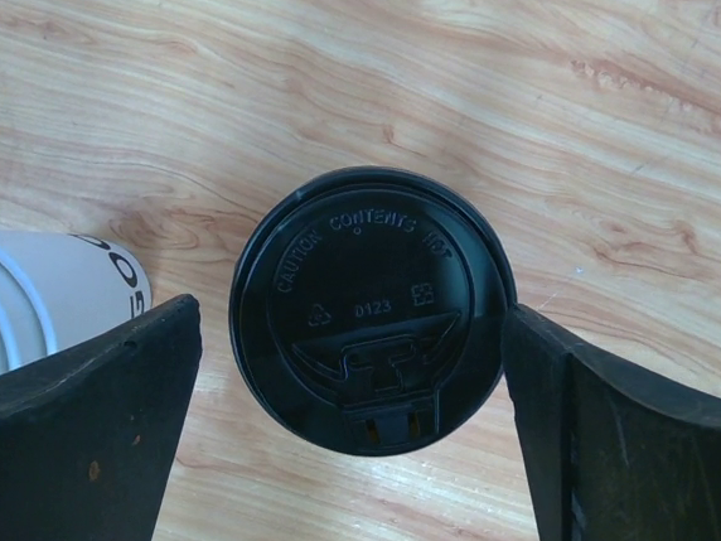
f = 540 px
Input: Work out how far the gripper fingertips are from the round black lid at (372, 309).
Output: 0.9 centimetres.
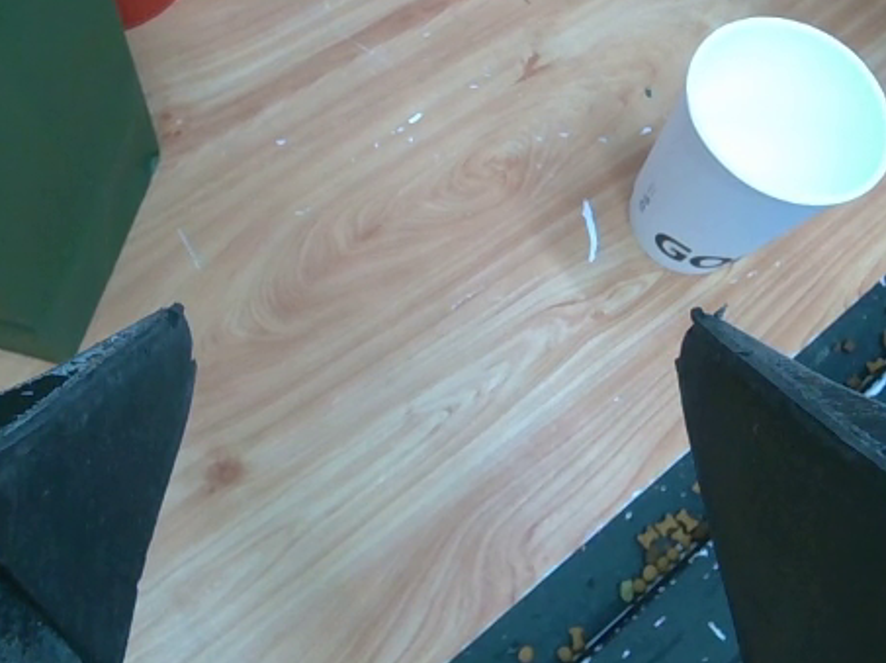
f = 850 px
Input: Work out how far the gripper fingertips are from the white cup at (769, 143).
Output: 24.1 centimetres.
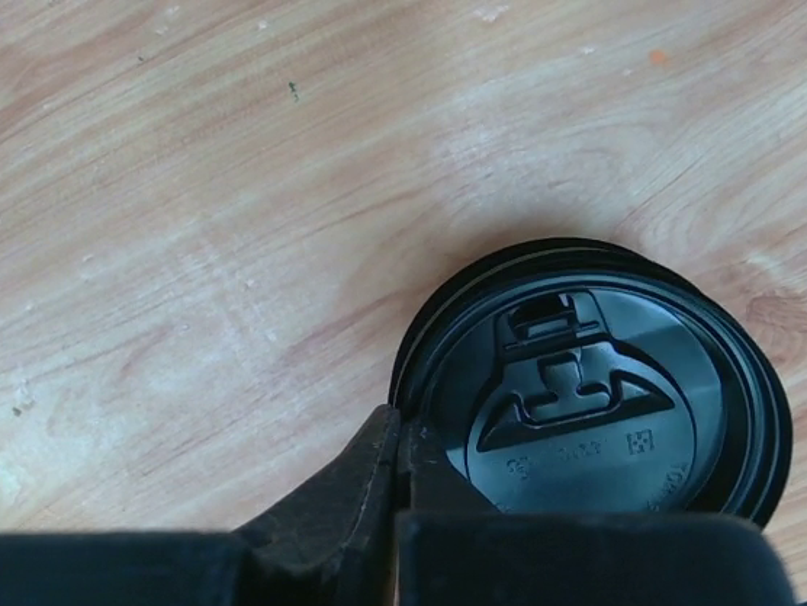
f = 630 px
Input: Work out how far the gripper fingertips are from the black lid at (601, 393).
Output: 4.9 centimetres.
